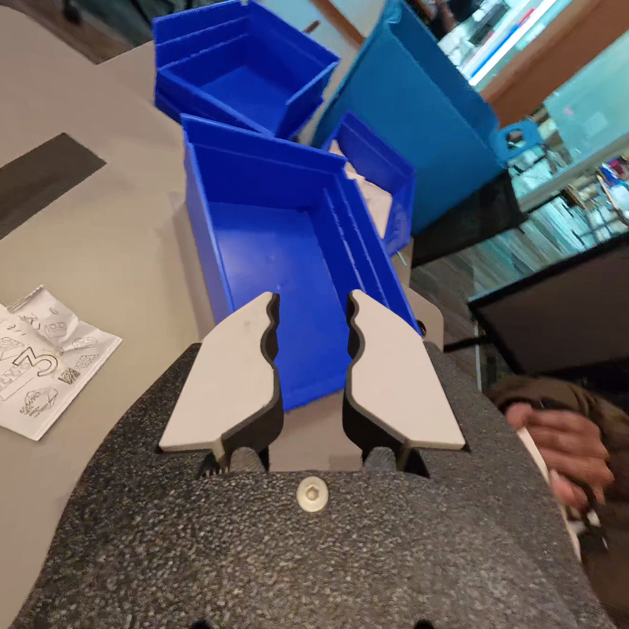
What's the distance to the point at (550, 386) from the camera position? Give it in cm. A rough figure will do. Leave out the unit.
43
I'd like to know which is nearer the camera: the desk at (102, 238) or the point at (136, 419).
point at (136, 419)
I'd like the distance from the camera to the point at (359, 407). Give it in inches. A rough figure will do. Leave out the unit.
3
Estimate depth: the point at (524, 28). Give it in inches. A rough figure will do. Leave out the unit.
151
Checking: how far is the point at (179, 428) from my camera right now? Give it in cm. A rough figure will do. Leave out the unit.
7
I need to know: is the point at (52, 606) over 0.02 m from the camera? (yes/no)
Yes.
